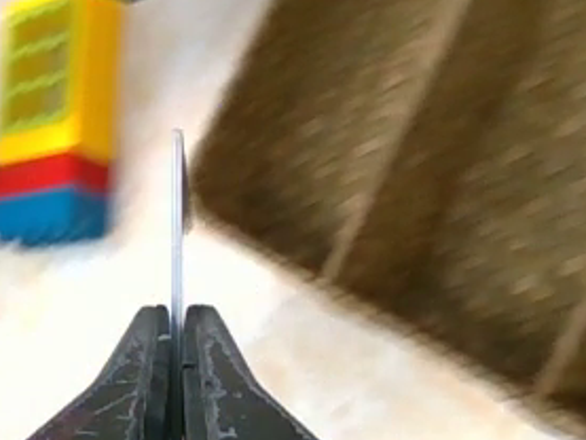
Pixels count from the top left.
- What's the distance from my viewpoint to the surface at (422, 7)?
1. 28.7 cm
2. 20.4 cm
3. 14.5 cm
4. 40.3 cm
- 4
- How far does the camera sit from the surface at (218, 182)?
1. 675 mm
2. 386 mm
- 2
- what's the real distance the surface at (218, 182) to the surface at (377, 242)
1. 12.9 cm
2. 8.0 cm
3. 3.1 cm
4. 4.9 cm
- 2
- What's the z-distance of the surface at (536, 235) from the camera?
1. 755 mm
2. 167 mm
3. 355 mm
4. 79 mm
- 3
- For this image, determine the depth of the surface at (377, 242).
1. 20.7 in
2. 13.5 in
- 2
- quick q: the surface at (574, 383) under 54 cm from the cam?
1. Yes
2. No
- 1
